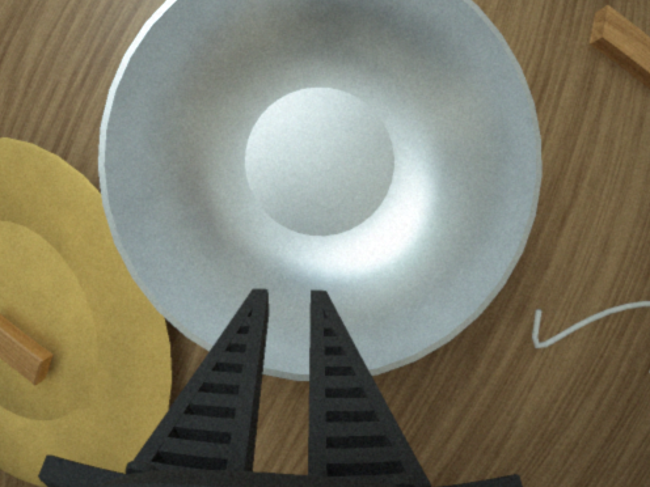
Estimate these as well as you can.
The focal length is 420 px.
Q: Is it an upward or downward move in the gripper's image to point at the block located at (629, 47)?
A: Up
Q: fingertips—the block located at (16, 347) distance (cm)?
A: Approx. 19.8 centimetres
Q: Where does the block located at (629, 47) sit, left or right, with respect to the gripper?
A: Right
Q: Measure the sideways offset of the plate located at (46, 284) from the jaws. Report lengths in cm.
A: Left: 14.8 centimetres
Q: Would a 20 centimetres advance of the TCP along its approach vector fall short of the block located at (629, 47)? Reply YES or NO.
A: NO
Q: If the gripper moves 20 centimetres in the direction it points, is it still short of the bowl located at (321, 152), or not? Reply YES or NO.
A: NO
Q: Do I correct left or right to get aligned with the bowl located at (321, 152)?
A: Right
